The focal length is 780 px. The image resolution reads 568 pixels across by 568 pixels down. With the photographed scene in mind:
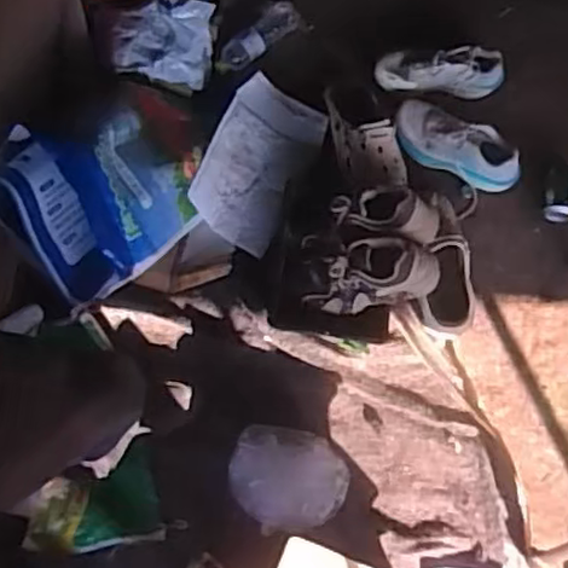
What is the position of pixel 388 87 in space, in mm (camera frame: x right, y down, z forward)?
(220, -413, 1619)

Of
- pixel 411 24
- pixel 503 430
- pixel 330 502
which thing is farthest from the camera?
pixel 411 24

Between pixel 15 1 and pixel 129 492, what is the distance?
2.818ft

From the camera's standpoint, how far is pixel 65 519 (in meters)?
1.357

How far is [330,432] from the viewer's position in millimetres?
1446

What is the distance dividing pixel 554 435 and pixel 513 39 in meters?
0.904

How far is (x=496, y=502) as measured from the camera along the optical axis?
142.2 centimetres

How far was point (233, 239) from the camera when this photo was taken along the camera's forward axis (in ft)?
4.971

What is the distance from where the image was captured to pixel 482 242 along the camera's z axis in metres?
1.573

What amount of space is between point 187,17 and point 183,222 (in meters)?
0.434

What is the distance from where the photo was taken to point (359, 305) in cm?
142.1

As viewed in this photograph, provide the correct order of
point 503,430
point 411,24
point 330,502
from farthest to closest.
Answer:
point 411,24
point 503,430
point 330,502

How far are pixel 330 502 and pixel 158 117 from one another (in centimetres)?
77.9

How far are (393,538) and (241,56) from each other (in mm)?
993

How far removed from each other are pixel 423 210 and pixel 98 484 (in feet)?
2.448

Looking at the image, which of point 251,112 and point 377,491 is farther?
point 251,112

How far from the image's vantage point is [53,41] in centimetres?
153.4

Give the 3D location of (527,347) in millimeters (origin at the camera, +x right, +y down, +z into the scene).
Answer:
(467, 120, 1518)

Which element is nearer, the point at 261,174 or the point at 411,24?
the point at 261,174

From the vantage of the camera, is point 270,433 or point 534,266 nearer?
point 270,433

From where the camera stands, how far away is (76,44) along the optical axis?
153.6cm

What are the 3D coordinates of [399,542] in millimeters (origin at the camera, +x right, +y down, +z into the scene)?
(200, 446, 1399)

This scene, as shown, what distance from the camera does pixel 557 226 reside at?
5.189ft
